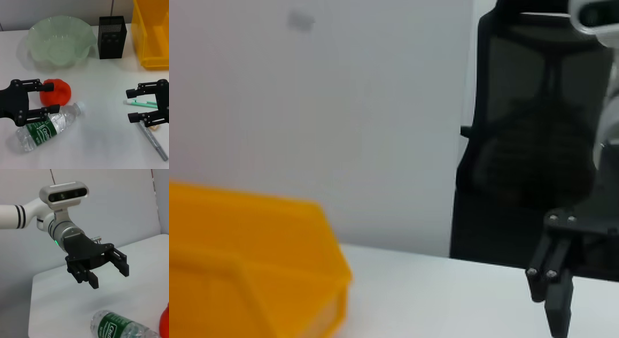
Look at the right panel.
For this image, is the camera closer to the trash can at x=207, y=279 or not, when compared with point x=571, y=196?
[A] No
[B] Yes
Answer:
B
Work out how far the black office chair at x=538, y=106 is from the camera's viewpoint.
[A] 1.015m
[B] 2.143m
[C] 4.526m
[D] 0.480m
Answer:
B
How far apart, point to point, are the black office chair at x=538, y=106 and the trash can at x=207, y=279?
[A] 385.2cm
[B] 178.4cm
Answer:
B
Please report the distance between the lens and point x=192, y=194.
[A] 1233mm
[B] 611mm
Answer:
B
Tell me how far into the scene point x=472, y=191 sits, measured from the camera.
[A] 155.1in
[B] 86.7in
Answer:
B
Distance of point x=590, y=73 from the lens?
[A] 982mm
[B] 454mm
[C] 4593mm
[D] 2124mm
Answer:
D
